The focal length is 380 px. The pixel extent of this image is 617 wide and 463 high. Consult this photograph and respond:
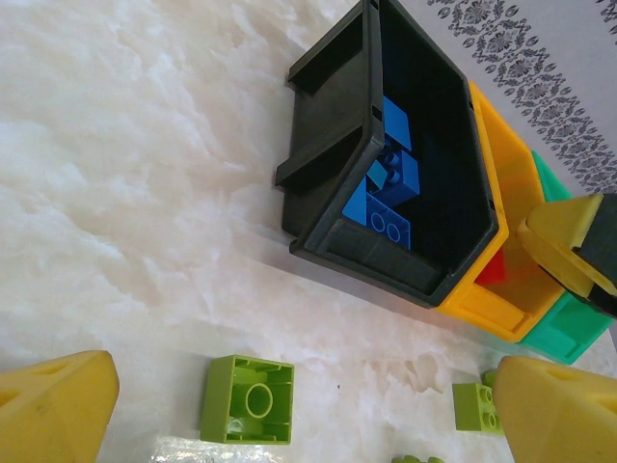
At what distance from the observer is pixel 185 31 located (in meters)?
0.23

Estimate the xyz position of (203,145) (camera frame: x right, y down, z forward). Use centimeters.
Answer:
(-5.3, -4.9, 20.6)

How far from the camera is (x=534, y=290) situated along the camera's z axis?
1.018 ft

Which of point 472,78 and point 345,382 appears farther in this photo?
point 472,78

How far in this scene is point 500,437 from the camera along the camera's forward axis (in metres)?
0.31

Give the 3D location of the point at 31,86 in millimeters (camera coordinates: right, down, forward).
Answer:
(-113, -62, 156)

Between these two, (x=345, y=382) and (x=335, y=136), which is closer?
(x=335, y=136)

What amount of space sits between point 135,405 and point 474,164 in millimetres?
239

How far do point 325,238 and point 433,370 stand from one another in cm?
15.7

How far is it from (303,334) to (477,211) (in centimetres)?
13.5

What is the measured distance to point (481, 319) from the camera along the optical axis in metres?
0.28

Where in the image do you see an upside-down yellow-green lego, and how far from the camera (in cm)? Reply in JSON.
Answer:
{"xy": [247, 398], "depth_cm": 15.0}

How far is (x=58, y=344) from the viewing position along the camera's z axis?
0.438 ft

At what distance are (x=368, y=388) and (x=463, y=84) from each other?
231 mm

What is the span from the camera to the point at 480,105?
303 millimetres

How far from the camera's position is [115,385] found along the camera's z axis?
3.72 inches

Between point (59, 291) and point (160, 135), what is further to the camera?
point (160, 135)

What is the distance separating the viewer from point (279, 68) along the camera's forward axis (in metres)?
0.27
